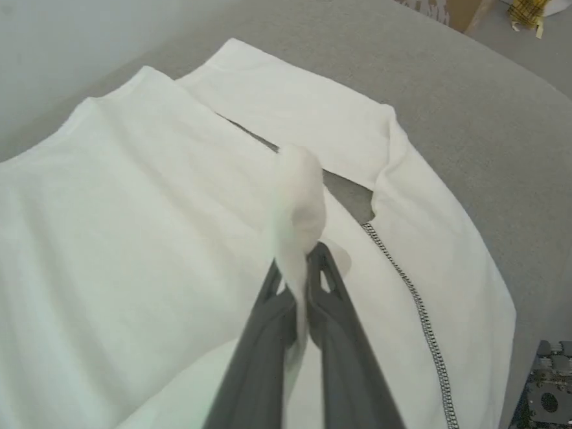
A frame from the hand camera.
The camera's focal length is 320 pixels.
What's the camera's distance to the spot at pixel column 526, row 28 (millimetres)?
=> 1042mm
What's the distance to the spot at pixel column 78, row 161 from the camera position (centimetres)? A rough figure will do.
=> 30cm
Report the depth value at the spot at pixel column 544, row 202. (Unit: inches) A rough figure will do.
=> 11in
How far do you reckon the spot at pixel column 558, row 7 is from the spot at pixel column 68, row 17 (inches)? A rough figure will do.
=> 61in
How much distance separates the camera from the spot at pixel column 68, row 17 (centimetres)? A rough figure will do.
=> 39cm
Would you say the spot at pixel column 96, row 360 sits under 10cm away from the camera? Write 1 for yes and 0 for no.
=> 0
